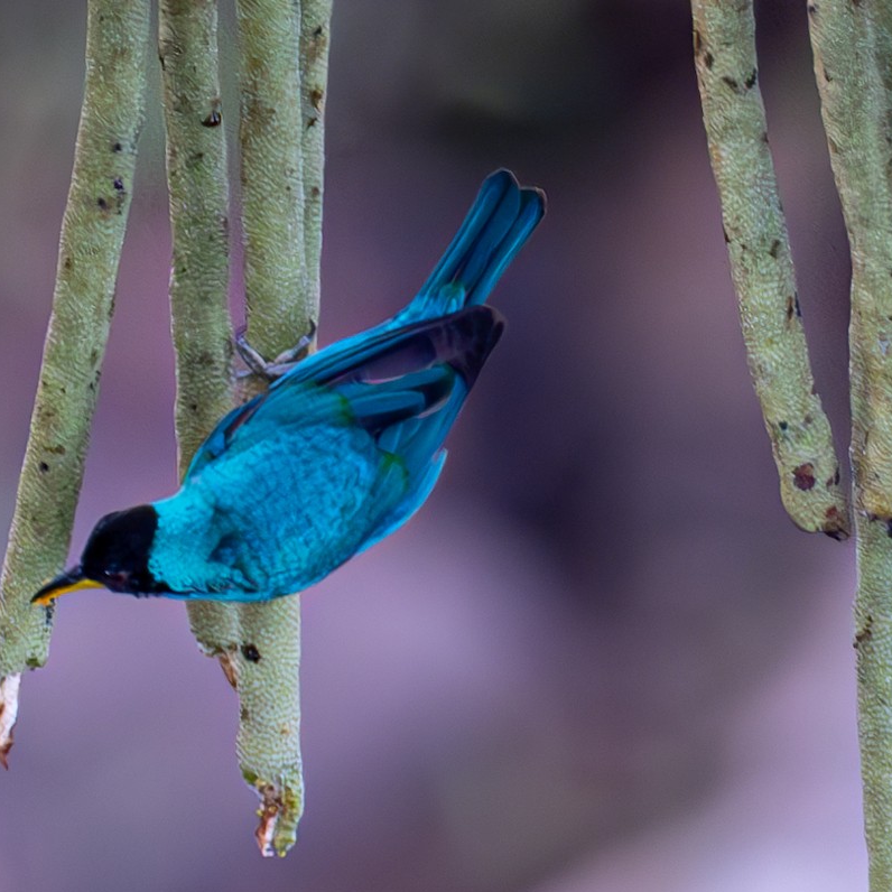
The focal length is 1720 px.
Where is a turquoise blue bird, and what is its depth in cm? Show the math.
Position in the image: (325, 442)
Edge pixels: (38, 602), (542, 215)
Apparent span = sqrt((542 - 38)^2 + (602 - 215)^2) = 635 px
Actual span ≈ 13.0 cm
Depth = focal length * actual span / apparent span = 1720 * 13.0 / 635 = 35.2 cm
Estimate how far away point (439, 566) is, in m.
0.467
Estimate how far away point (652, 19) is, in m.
0.456
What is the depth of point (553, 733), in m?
0.463
